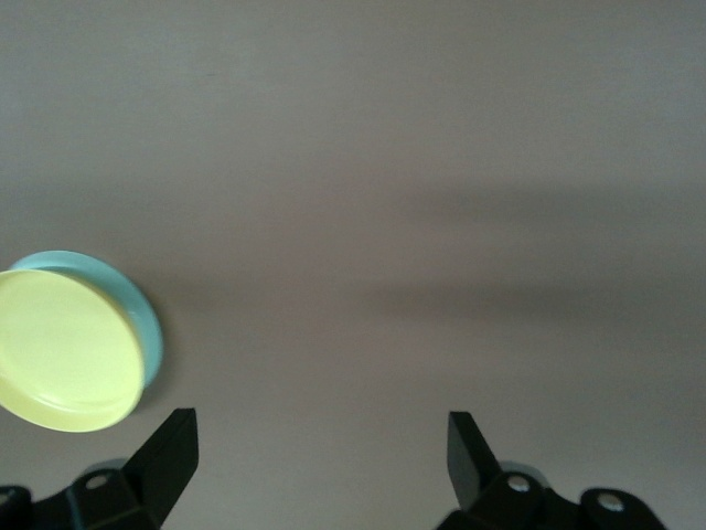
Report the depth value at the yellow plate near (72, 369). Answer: 45.6 centimetres.
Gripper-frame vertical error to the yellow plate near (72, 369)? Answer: 8.4 centimetres down.
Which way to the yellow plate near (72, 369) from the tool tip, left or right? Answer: Left.
